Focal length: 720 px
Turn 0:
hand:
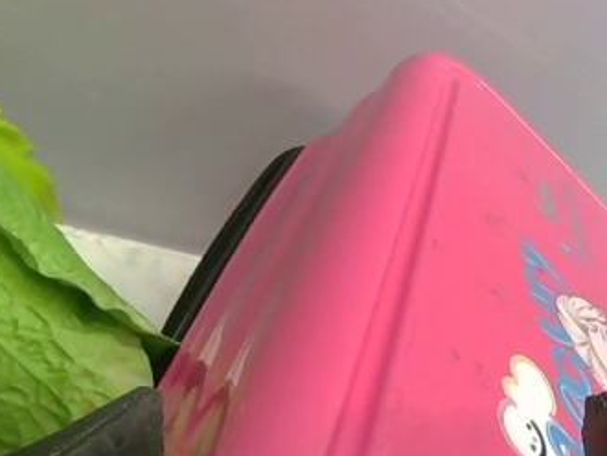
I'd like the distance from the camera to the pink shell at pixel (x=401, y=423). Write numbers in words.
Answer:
six inches
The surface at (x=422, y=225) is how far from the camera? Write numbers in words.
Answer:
nine inches
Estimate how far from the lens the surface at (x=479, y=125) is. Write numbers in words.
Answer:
thirteen inches
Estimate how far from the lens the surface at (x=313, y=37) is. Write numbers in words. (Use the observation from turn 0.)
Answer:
sixteen inches
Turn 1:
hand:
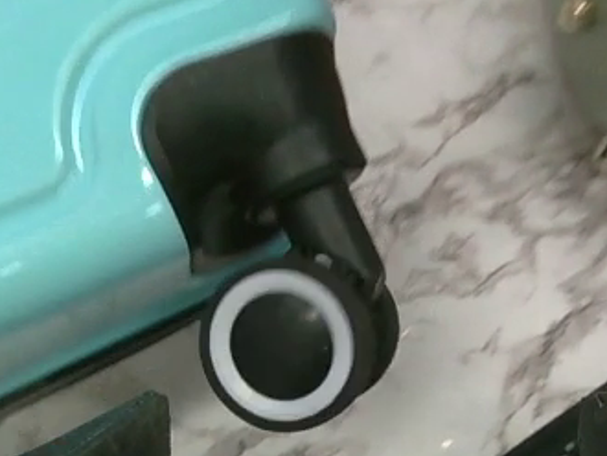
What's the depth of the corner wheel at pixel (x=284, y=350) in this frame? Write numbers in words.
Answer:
nine inches
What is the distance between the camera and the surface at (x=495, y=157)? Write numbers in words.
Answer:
nineteen inches
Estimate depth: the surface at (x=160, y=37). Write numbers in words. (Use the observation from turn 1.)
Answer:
nine inches
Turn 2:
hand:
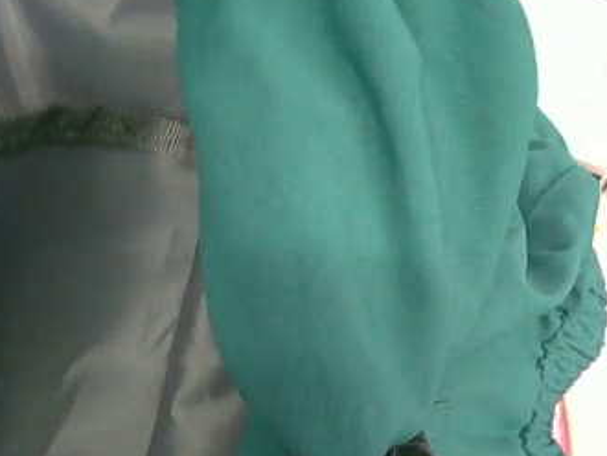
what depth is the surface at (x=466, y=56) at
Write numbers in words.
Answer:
five inches
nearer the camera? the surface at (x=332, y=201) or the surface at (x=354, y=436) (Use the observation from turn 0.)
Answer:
the surface at (x=354, y=436)
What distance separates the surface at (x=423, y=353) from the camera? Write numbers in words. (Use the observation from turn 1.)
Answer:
seventeen inches
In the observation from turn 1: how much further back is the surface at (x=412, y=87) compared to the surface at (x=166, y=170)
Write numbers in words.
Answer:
eleven inches
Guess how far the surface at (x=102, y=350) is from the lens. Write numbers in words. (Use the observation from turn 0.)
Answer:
nine inches
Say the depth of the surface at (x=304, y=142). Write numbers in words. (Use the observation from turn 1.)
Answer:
nine inches
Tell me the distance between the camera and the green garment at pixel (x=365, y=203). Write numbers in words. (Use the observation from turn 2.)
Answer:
four inches
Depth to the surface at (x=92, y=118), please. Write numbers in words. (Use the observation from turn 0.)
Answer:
sixteen inches
